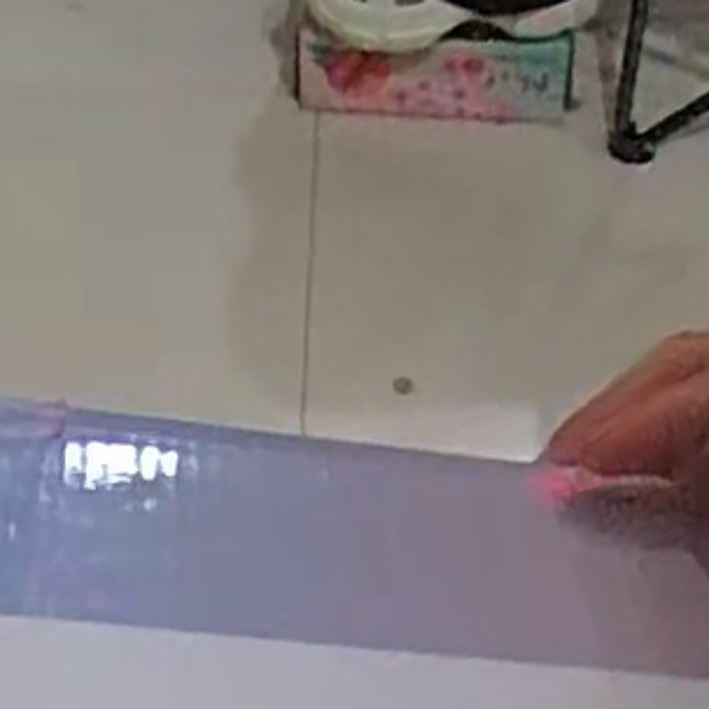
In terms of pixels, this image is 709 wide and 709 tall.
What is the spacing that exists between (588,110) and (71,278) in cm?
52.4

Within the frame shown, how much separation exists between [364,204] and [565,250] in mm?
189

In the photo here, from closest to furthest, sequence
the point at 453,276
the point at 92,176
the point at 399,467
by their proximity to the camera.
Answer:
the point at 399,467 < the point at 453,276 < the point at 92,176

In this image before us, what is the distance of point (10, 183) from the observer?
4.231 feet

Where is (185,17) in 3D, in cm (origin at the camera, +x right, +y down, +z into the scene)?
(-17.1, -34.0, 140.7)

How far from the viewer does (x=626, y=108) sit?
124.9cm

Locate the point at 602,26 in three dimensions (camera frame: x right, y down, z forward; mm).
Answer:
(230, -303, 1275)

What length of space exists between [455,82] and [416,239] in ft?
0.482

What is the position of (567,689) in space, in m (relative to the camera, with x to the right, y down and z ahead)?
(0.042, 0.065, 0.276)

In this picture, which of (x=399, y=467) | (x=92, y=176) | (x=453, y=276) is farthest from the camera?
(x=92, y=176)

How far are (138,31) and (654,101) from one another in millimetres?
527

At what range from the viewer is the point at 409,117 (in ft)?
4.117

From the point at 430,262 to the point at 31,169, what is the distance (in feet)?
1.228

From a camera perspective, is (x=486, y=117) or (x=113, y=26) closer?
(x=486, y=117)

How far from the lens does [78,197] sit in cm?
130.7

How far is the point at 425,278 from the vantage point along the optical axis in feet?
3.876

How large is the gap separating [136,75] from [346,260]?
247 millimetres

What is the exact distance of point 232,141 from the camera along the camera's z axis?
1320 millimetres

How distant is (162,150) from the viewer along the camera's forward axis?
129.1 centimetres

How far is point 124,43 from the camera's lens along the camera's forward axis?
1.419 metres

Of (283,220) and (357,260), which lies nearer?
(357,260)

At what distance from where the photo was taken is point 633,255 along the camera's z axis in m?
1.142

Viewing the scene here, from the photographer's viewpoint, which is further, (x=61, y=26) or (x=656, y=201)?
(x=61, y=26)
